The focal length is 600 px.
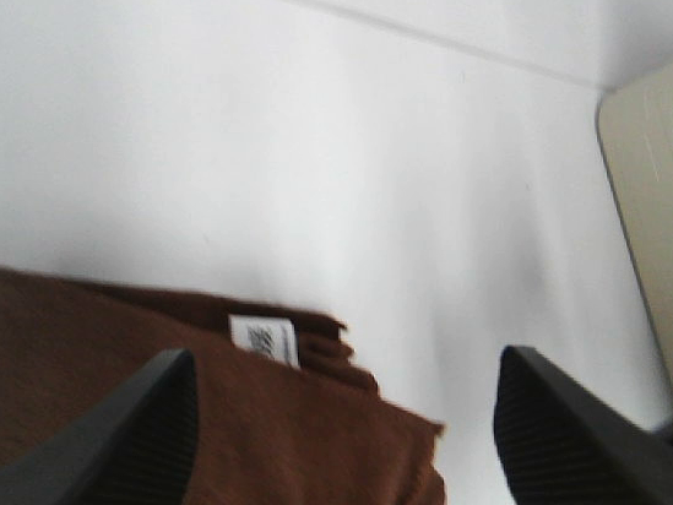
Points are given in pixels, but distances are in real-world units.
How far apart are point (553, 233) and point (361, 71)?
0.176m

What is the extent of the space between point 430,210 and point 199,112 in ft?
0.469

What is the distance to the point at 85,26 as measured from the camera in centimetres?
25.1

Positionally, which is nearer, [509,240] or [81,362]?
[81,362]

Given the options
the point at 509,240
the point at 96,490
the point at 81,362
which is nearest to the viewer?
the point at 96,490

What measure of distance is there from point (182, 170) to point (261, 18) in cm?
9.3

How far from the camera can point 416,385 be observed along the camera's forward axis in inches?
12.60

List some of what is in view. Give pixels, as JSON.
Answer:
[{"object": "towel", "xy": [200, 455]}]

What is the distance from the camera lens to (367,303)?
1.020 ft

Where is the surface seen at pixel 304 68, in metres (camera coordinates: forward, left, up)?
(0.311, 0.016, 0.095)

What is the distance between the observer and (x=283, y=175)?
11.60 inches

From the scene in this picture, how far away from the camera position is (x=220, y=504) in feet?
0.679

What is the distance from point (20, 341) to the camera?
0.633ft

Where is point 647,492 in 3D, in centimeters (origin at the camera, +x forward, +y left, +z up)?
(7.1, -3.6, -2.8)

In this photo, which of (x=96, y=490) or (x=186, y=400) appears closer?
(x=96, y=490)

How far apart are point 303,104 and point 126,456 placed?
0.244 metres

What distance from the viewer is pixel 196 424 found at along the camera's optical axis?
121 mm

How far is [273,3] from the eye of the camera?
30.5cm
